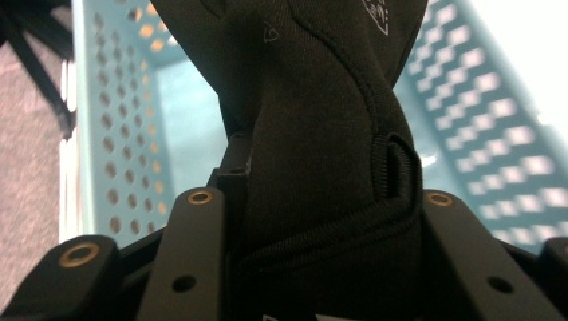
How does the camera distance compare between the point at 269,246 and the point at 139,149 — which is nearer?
the point at 269,246

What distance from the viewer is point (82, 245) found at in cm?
6.1

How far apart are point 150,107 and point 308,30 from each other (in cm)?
18.8

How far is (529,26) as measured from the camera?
8.70 inches

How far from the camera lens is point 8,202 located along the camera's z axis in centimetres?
73.5

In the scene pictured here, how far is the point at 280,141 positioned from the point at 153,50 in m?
0.215

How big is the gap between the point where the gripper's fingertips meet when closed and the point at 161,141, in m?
0.153

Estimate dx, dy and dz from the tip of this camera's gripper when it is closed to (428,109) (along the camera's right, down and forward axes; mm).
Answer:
(92, -39, 94)

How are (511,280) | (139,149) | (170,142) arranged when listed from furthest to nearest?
(170,142) → (139,149) → (511,280)

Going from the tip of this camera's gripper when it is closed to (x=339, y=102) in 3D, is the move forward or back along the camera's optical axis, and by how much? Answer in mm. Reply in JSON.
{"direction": "back", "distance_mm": 42}

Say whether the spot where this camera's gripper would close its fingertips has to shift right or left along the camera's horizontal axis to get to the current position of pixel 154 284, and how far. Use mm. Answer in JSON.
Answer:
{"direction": "left", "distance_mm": 32}

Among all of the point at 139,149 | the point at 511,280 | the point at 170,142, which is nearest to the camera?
the point at 511,280

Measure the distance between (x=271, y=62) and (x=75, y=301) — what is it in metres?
0.064

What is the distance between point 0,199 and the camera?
29.08 inches

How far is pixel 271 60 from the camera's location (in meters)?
0.075

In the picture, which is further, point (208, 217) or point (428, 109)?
point (428, 109)

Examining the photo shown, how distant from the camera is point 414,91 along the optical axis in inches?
8.45

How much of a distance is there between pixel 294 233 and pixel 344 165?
0.020 metres

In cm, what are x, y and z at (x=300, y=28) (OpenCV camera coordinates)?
(0.4, -3.3, 7.2)

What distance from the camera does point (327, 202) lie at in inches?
2.62

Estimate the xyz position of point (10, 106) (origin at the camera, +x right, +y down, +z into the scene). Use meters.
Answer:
(-0.774, -0.154, 0.815)

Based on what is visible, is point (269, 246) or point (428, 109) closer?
point (269, 246)

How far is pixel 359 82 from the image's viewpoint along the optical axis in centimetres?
7.1

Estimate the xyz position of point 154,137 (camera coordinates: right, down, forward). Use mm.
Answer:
(-97, -18, 217)

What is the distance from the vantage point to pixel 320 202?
67 millimetres

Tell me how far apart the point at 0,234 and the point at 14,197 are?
0.093 metres
